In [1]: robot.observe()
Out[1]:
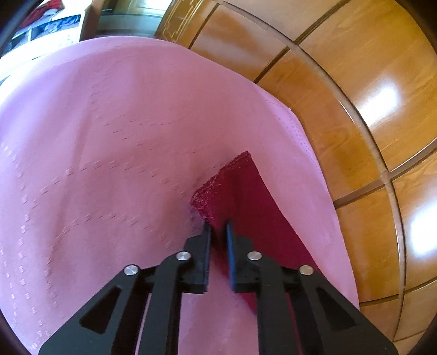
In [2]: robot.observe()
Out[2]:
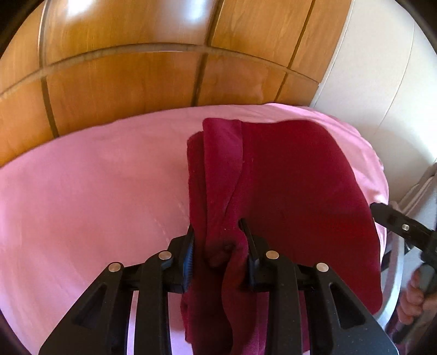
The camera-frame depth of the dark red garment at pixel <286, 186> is 17.5 cm.
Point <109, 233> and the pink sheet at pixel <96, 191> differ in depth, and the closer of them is point <109, 233>.
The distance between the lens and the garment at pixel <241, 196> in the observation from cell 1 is 15.4 cm.
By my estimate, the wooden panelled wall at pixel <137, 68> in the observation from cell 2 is 27.9 cm from the camera.
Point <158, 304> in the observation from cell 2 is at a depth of 4.7 cm.
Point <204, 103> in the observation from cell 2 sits 46.4 cm from the camera.
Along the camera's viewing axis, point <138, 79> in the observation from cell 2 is 30.0 cm out.
